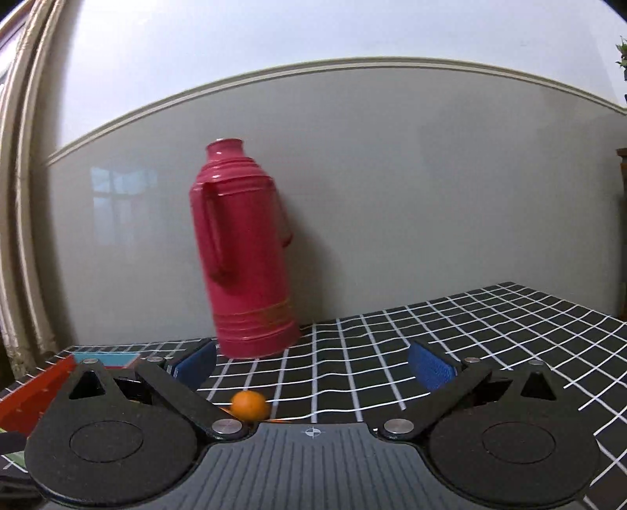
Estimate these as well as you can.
Is point (342,402) in front of point (417,50), as seen from the camera? (Y/N)
Y

Tell me how far into the scene point (320,356) sits, measured from the camera.
42.5 centimetres

Could you tell me how far apart point (146,353) and point (531,92) really are?
117.1 centimetres

How far into the scene is point (146,353), counting from the camera?
51.8 centimetres

At what distance from the camera does point (305,93) appear?
54.4 centimetres

